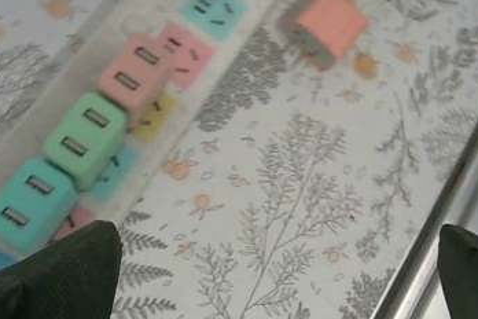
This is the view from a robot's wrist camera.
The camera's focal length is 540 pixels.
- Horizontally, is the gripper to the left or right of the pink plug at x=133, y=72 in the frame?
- right
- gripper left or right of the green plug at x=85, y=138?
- right
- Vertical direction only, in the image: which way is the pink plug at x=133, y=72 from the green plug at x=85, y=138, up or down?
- up
